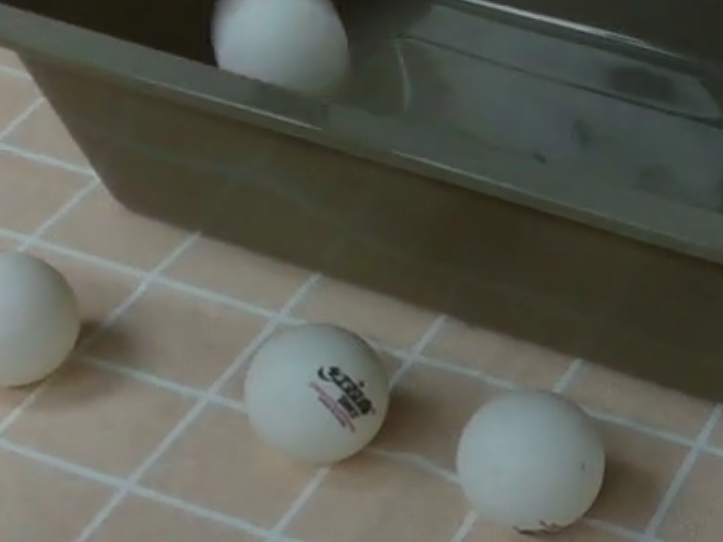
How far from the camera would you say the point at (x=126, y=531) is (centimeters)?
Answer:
Approx. 48.2 cm.
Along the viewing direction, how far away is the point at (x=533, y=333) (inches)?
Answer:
Approx. 20.1 in.
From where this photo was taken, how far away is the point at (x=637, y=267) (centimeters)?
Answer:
Approx. 44.8 cm.
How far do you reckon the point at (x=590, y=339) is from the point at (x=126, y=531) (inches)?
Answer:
Approx. 5.6 in.
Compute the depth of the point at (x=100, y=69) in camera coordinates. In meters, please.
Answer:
Approx. 0.499 m.
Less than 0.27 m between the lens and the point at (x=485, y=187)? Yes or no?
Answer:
No.
